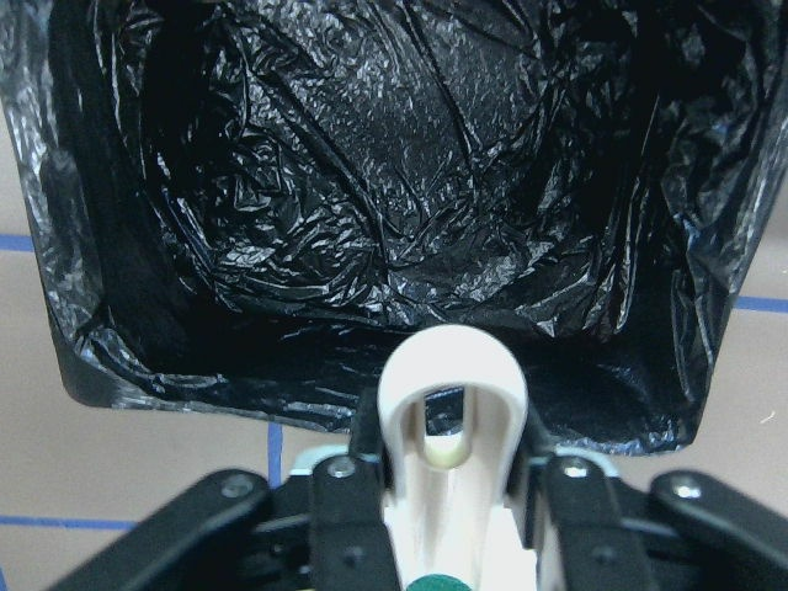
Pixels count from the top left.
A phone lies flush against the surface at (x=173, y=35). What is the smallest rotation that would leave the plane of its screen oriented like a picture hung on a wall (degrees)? 49
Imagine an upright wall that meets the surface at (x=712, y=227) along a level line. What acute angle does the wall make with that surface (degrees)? 33
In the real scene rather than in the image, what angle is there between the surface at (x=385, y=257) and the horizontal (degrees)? 9
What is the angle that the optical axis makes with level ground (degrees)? 67
